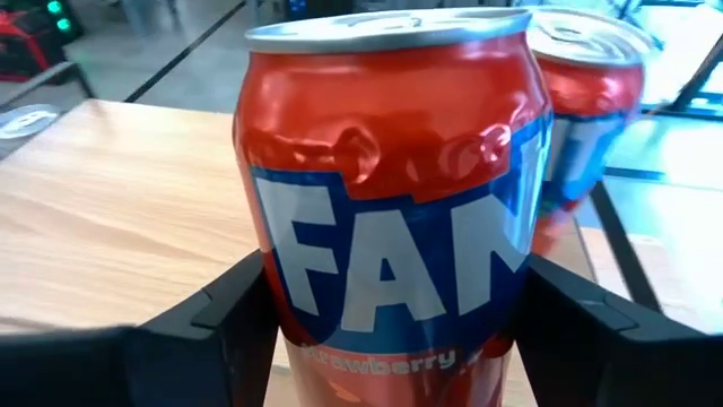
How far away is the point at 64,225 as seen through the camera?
0.227 meters

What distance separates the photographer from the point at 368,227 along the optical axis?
66mm

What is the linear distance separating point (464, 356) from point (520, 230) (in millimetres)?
30

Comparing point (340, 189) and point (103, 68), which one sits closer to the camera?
point (340, 189)

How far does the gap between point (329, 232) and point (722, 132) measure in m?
2.956

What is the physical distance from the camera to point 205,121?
0.312m

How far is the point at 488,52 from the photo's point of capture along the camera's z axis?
0.203 feet

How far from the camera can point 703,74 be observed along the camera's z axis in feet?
6.803

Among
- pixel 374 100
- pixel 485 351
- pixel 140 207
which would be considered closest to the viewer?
pixel 374 100

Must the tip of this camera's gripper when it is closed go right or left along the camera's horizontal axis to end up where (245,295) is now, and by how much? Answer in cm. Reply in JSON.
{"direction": "left", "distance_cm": 3.3}

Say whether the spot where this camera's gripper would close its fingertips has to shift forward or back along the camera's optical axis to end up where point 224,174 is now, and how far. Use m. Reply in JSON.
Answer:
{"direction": "forward", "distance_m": 0.156}

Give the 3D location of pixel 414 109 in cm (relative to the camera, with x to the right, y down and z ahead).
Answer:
(0.9, -1.5, 6.0)

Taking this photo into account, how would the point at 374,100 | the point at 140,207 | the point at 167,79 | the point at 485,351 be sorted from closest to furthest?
the point at 374,100, the point at 485,351, the point at 140,207, the point at 167,79

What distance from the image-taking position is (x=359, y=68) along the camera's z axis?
0.060m

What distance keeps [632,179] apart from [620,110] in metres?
2.090

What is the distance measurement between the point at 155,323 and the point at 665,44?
396.5 cm

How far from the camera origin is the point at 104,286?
19.6 cm

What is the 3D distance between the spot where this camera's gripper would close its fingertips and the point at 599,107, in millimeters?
92

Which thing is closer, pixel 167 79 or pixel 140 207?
pixel 140 207

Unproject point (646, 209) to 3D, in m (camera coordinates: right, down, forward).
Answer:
(1.304, 0.040, 1.649)

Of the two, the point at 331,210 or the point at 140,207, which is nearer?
the point at 331,210

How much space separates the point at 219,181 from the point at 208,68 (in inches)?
95.37

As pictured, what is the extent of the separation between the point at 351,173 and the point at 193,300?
38 millimetres

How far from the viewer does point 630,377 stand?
0.060 metres

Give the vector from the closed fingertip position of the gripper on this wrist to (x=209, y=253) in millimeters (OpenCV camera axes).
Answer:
(-98, 12, 105)

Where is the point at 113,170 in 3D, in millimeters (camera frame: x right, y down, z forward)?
(-178, -22, 265)

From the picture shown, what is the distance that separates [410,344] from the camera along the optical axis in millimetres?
75
